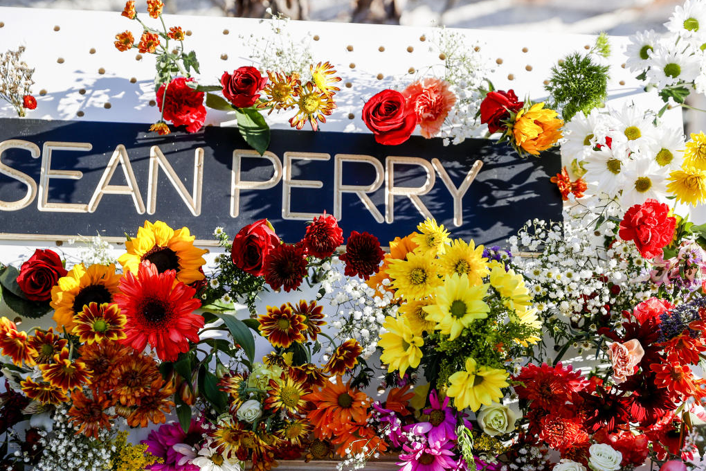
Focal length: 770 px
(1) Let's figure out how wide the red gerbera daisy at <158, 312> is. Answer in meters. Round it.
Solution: roughly 0.10 m
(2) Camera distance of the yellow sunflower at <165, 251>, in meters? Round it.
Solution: I'd estimate 0.82 m.
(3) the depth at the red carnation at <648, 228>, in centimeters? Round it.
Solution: That's 83 cm.
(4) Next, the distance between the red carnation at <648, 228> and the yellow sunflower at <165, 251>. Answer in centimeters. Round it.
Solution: roughly 52 cm
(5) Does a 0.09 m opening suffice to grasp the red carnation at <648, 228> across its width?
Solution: yes
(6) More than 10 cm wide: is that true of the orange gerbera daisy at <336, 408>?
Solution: no
